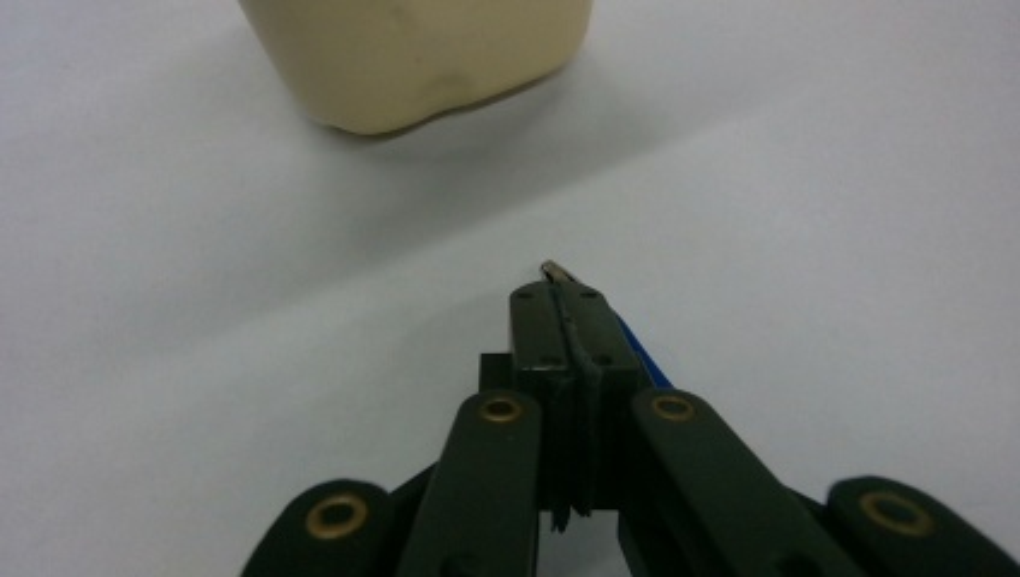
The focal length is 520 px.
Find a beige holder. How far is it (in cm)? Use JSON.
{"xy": [383, 63], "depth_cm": 11.4}
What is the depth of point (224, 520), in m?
0.100
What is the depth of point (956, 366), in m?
0.111
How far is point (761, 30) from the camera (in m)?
0.160
